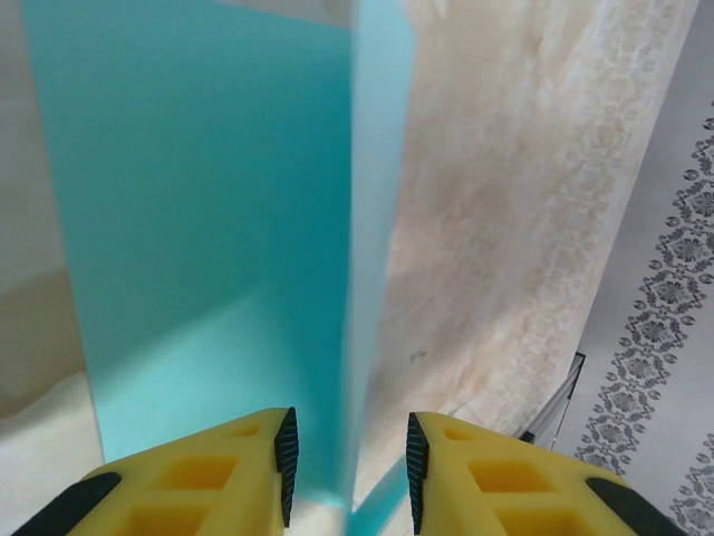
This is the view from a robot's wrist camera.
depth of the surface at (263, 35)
Around 0.097 metres.
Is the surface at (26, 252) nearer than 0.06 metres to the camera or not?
no
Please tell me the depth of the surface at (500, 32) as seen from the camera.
The camera is 0.171 metres from the surface at (500, 32).
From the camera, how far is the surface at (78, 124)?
Depth: 0.076 metres.
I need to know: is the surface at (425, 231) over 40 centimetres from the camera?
no
